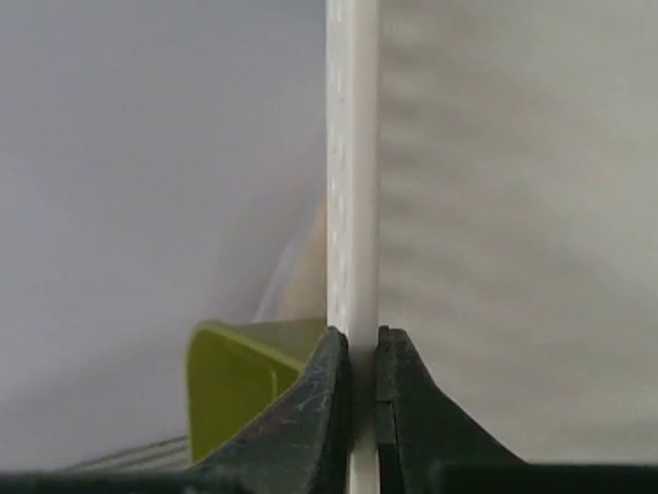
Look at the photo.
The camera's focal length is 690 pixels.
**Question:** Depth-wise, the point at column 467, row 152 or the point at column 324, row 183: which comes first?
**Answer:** It looks like the point at column 467, row 152 is nearer.

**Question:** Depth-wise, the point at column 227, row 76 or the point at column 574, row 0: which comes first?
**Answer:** It looks like the point at column 574, row 0 is nearer.

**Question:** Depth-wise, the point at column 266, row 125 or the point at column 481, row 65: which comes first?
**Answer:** It looks like the point at column 481, row 65 is nearer.

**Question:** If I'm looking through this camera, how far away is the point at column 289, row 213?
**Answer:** Close to 0.843 m.

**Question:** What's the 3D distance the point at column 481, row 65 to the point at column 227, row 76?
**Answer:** The distance is about 0.477 m.

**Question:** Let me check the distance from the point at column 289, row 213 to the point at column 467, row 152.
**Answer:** Around 0.629 m, point to point.

